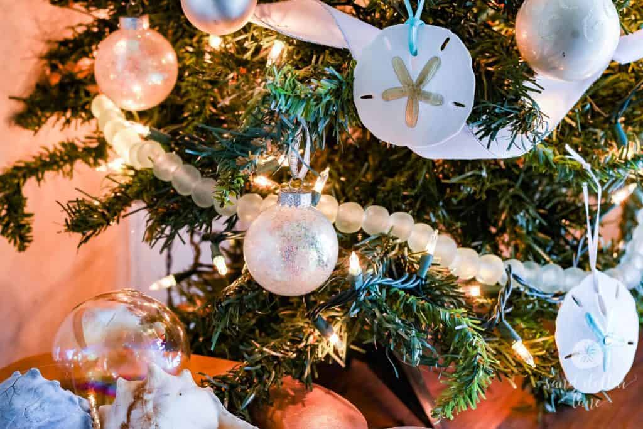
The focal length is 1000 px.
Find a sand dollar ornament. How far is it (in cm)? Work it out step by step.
Location: (596, 333)
Edge pixels: (591, 392), (603, 273)
Size in the image = sqrt((603 - 591)^2 + (392 - 273)^2) = 120 px
Actual size: about 7.5 cm
Depth = focal length * actual size / size in the image = 1000 * 7.5 / 120 = 62.5 cm
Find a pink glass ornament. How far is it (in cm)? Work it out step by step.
Location: (135, 65)
Edge pixels: (130, 17), (140, 109)
Size in the image = sqrt((140 - 130)^2 + (109 - 17)^2) = 93 px
Actual size: about 6.6 cm
Depth = focal length * actual size / size in the image = 1000 * 6.6 / 93 = 71.0 cm
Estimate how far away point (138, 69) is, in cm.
69.8
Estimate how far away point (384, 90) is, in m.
0.533
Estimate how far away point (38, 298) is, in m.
0.821
